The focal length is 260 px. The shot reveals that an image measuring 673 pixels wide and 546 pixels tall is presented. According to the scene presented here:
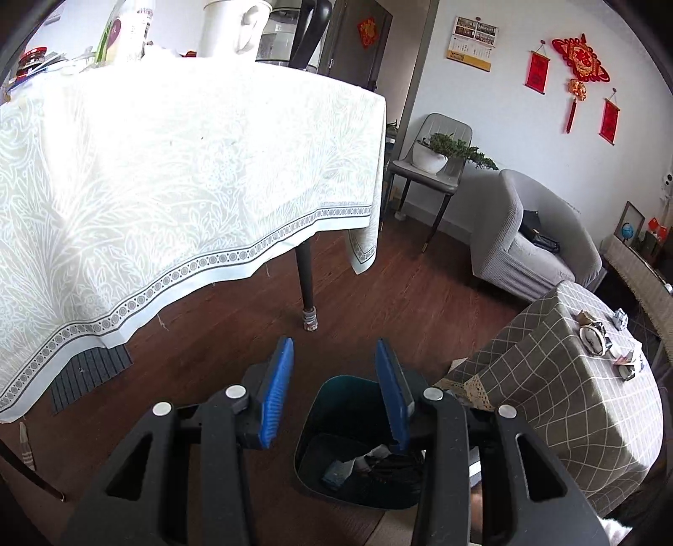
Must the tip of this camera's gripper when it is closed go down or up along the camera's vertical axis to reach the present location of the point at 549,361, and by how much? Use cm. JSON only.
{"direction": "down", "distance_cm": 9.3}

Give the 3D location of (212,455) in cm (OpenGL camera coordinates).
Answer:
(-3.3, -4.9, -5.3)

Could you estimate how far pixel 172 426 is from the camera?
0.06m

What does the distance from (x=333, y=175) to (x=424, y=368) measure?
69.8cm

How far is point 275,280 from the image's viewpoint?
1.04 metres

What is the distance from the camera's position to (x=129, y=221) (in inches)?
7.38

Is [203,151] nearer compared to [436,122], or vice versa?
[203,151]

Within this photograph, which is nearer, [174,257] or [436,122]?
[174,257]

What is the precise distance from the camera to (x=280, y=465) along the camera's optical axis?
0.50 meters

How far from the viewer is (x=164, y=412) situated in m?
0.06

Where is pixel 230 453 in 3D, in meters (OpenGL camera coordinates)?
(-0.028, -0.048, -0.054)

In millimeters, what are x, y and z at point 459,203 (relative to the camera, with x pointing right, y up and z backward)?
(880, 522, -1608)

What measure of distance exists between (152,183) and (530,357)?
557mm

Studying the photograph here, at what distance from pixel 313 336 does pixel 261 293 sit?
272 millimetres

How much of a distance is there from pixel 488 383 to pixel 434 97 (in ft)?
5.91

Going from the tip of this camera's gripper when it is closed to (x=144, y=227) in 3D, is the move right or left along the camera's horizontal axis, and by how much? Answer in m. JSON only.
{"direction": "left", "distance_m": 0.192}

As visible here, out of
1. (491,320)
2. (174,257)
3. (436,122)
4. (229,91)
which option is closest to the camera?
(229,91)

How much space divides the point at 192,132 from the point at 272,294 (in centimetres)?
80.3

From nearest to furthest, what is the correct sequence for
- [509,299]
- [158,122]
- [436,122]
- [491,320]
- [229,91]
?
[158,122] < [229,91] < [491,320] < [509,299] < [436,122]

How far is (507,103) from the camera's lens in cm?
111.6

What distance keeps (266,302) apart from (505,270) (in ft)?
3.65

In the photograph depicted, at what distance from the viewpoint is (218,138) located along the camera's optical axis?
8.76 inches

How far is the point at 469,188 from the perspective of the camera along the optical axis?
151.6 centimetres

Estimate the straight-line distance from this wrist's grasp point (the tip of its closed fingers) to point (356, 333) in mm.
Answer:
788

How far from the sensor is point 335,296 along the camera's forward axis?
1.03 metres

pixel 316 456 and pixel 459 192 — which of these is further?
pixel 459 192

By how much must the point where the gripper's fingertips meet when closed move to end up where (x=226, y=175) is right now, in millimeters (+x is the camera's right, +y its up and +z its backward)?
(-120, 150, -125)
